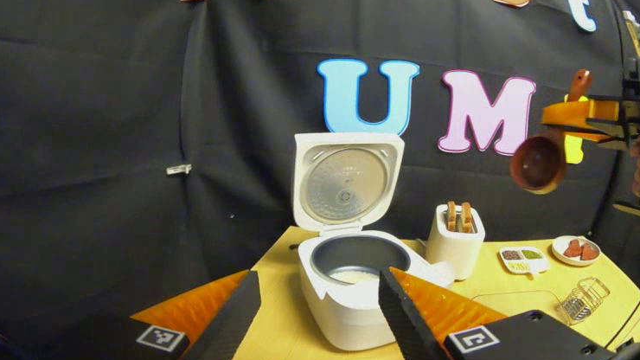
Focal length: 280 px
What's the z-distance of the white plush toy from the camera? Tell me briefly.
This image doesn't seem to have a white plush toy in it.
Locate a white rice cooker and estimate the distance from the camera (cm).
(x=349, y=298), 37.6 centimeters
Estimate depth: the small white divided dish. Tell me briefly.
It's about 64.8 centimeters away.
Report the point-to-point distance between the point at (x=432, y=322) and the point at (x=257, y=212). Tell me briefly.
About 98.8 centimeters apart.
